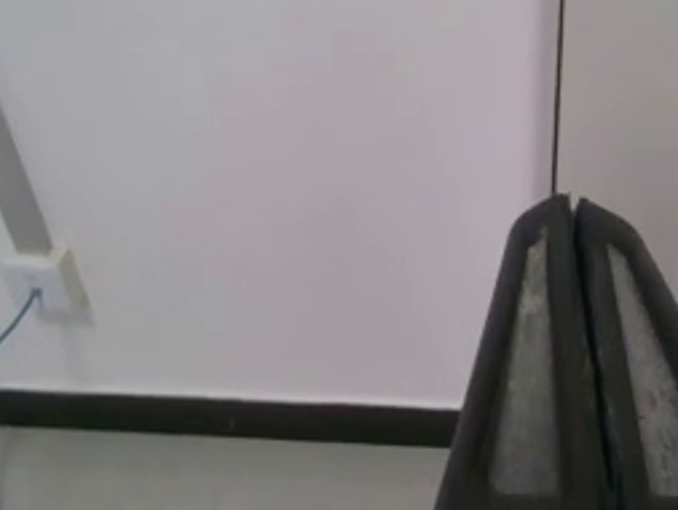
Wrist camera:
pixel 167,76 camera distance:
1.04 m.
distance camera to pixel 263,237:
1.16 m.
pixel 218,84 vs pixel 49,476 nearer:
Pixel 218,84.
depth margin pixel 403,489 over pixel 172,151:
0.18 m.
